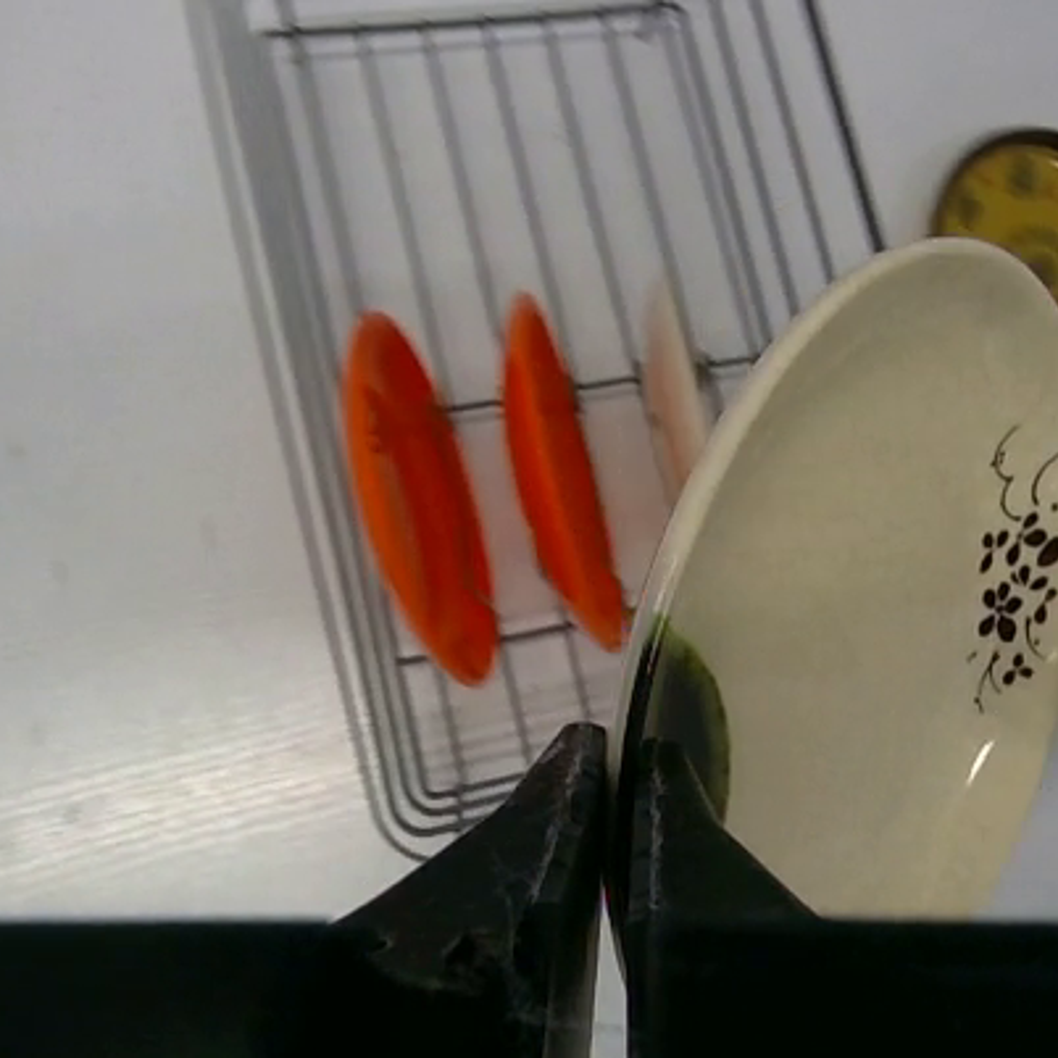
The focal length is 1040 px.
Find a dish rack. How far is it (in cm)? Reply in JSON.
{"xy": [427, 164], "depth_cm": 50.5}
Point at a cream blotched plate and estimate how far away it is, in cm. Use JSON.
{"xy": [854, 646], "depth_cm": 18.9}
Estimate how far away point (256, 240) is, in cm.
48.2
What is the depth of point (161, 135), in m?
0.478
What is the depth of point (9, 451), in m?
0.448
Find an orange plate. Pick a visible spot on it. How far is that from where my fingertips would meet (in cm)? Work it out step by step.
Where the fingertips would meet: pixel (621, 757), depth ≈ 14.9 cm
Orange plate: pixel (403, 448), depth ≈ 35.7 cm
Forward = object depth − fingertip depth = 35.7 − 14.9 = 20.8 cm
Right of the fingertips ≈ -8.4 cm
Down from the fingertips ≈ -8.3 cm
Straight-line distance = √(forward² + right² + down²) = √(20.8² + (-8.4)² + (-8.3)²) = 23.9 cm
